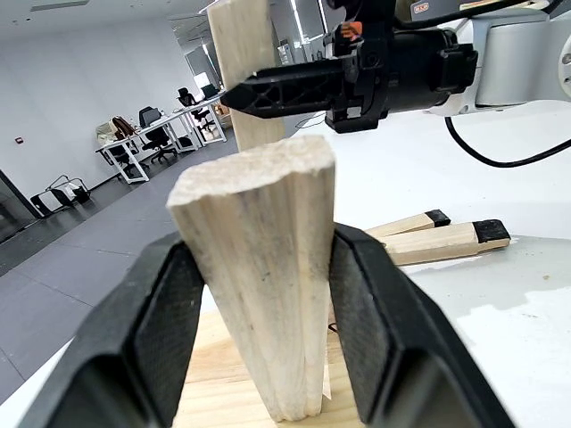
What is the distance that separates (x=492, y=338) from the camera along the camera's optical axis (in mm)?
206

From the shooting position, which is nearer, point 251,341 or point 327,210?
point 327,210

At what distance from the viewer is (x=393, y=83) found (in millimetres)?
168

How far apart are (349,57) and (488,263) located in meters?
0.232

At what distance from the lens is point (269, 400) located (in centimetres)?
15.7

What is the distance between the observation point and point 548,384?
6.74 inches

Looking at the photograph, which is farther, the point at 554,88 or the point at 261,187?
the point at 554,88

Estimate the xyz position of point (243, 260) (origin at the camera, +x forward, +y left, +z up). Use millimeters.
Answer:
(83, 13, -11)

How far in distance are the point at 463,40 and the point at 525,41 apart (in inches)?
1.45

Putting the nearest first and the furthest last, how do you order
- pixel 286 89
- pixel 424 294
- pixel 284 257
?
pixel 424 294, pixel 284 257, pixel 286 89

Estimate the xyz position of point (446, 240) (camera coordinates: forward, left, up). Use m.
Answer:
(0.277, -0.166, -0.014)

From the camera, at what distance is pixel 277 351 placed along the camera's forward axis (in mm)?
119

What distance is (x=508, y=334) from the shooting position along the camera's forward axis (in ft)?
0.671

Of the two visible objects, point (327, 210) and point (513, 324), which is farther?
point (513, 324)

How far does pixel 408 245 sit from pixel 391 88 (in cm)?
17.3

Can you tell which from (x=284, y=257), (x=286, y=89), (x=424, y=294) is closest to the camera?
(x=424, y=294)

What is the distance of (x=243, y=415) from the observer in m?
0.208

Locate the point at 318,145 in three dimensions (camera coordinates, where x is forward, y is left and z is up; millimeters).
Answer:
(81, -10, 24)

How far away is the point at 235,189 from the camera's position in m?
0.071

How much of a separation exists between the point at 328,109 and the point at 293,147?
0.348 feet

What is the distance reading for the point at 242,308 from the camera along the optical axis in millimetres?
97

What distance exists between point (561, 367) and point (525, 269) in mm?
93

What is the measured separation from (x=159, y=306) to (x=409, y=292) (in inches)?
2.21
